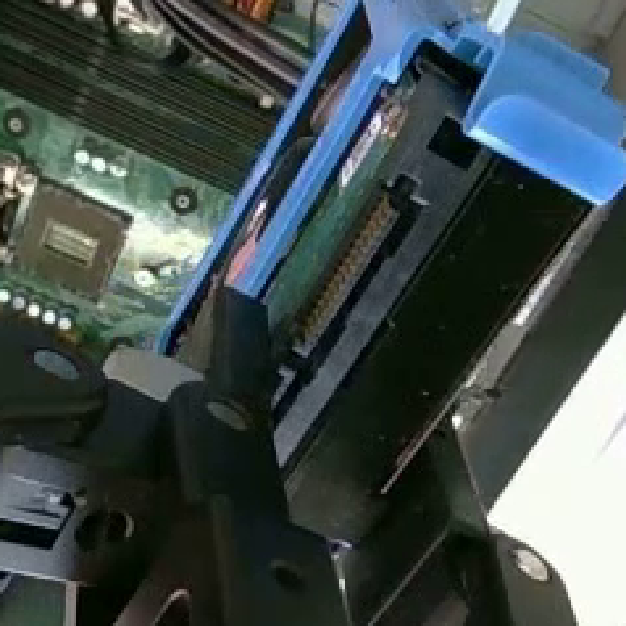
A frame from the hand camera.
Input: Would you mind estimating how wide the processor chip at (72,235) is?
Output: About 4.3 cm
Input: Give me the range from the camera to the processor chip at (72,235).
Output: About 44.4 cm
